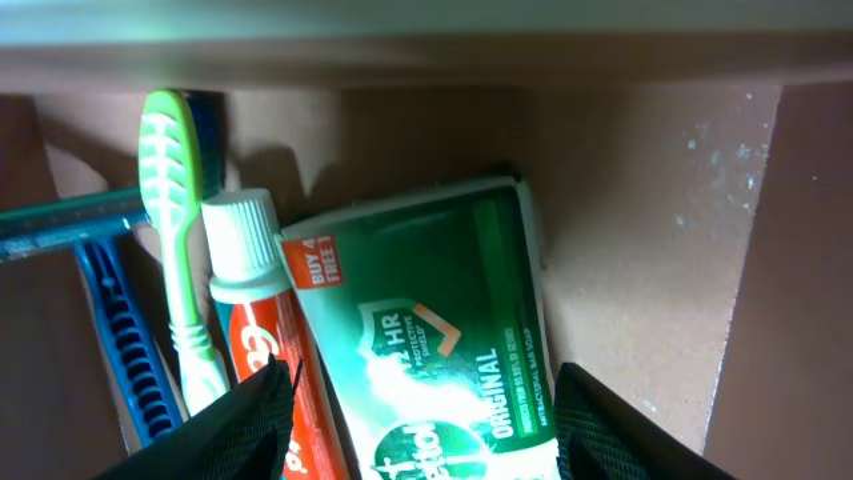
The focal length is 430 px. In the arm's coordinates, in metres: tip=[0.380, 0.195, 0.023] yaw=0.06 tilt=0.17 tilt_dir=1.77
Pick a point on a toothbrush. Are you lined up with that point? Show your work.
Toothbrush: at (169, 158)
Spot straight below the gripper: (421, 394)
Error right in the image ≈ -0.056 m
Error up in the image ≈ 0.049 m
Image right, in the arm's axes = (cos(yaw), sin(yaw)) = (cos(0.06), sin(0.06)) = (0.998, 0.060)
Image up, in the arm's axes = (-sin(yaw), cos(yaw)) = (-0.060, 0.998)
Move = error right × image right + error up × image up = -0.056 × (0.998, 0.060) + 0.049 × (-0.060, 0.998) = (-0.059, 0.046) m
Target = tip + move = (0.380, 0.195) + (-0.059, 0.046) = (0.321, 0.241) m
Distance to move = √((-0.059)² + 0.046²) = 0.075 m
Lined up (within 0.02 m)? 0.075 ≥ 0.02, so no
